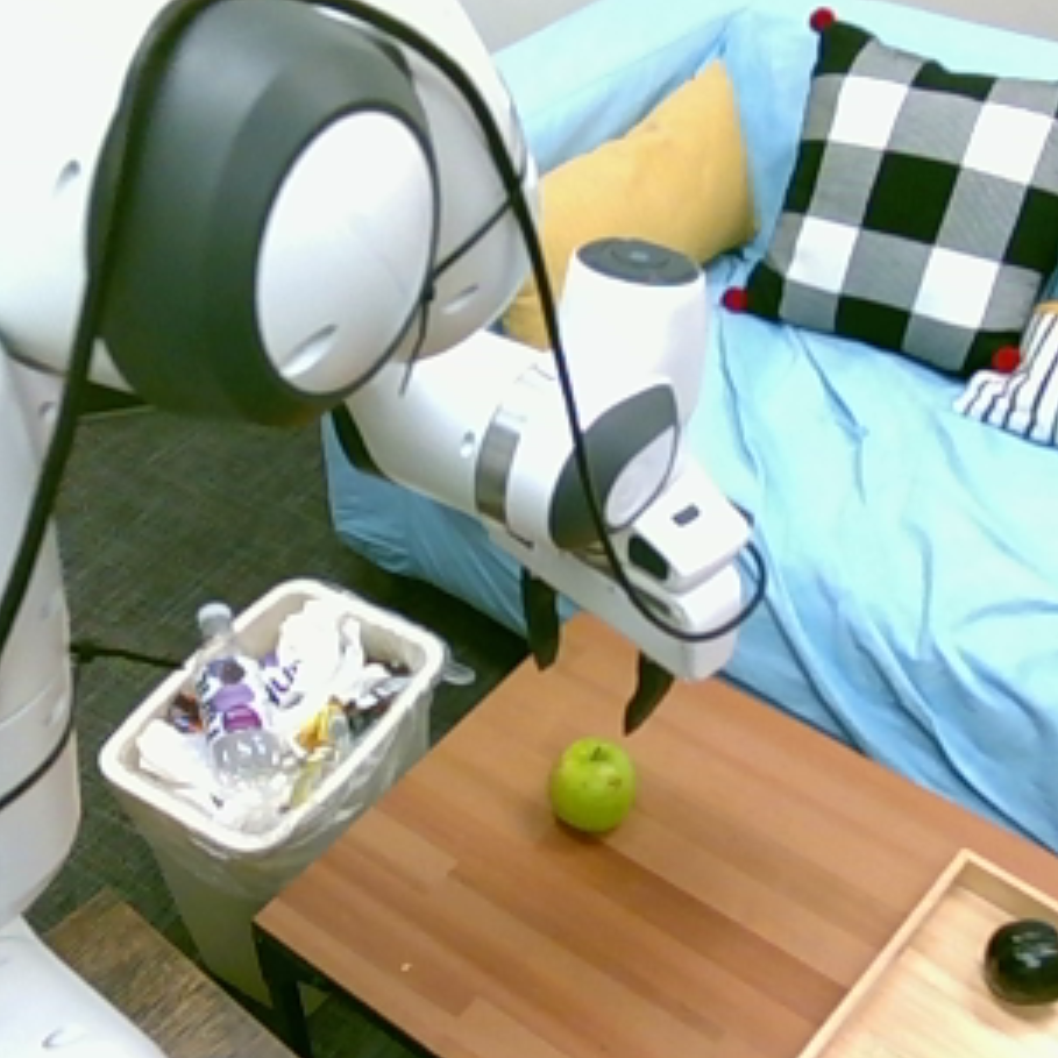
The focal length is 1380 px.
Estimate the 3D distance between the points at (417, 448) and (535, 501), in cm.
7.7
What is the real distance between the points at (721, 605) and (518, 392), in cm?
20.6
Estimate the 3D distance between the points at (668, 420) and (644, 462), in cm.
2.8
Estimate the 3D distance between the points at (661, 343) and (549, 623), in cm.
28.7
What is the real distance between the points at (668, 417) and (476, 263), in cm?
25.7
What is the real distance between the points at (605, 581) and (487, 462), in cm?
19.4
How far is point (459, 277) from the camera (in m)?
0.52
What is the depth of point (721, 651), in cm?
87.6
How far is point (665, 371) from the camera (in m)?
0.76
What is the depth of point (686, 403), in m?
0.80
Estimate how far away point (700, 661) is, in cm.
86.8
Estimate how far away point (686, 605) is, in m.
0.84
